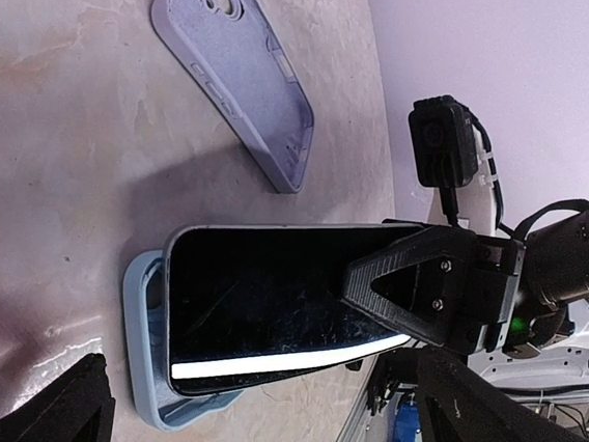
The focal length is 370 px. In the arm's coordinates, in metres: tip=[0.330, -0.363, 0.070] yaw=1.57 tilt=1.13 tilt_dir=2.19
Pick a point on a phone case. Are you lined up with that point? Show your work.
Phone case: at (207, 17)
Spot straight below the gripper: (136, 343)
Offset right in the picture ≈ 0.042 m
Offset up in the picture ≈ 0.149 m
Picture right, in the arm's axes = (cos(yaw), sin(yaw)) = (cos(1.57), sin(1.57)) = (0.001, 1.000)
Picture up, in the arm's axes = (-sin(yaw), cos(yaw)) = (-1.000, 0.001)
Move = offset right × picture right + offset up × picture up = 0.042 × (0.001, 1.000) + 0.149 × (-1.000, 0.001) = (-0.149, 0.042) m
New position = tip + move = (0.330, -0.363) + (-0.149, 0.042) = (0.181, -0.321) m
Length of the move = √((-0.149)² + 0.042²) = 0.155 m
Lined up (within 0.02 m)? 0.155 ≥ 0.02, so no
